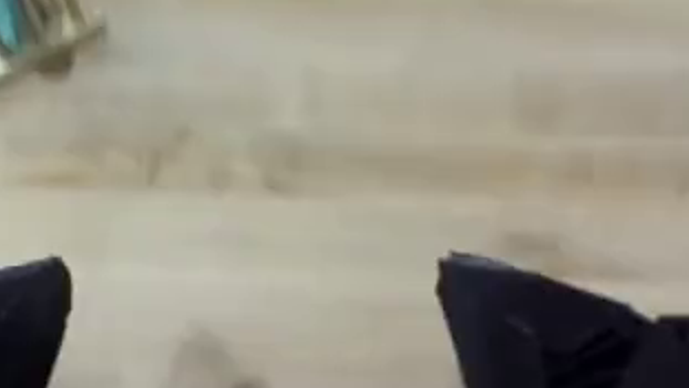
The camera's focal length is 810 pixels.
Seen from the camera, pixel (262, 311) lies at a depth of 45 centimetres.
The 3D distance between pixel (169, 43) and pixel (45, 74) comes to 8 centimetres.
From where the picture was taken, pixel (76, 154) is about 48 centimetres away.
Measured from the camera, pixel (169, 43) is 51 centimetres away.
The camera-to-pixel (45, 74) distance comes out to 49 centimetres.
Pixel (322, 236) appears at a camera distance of 47 centimetres.
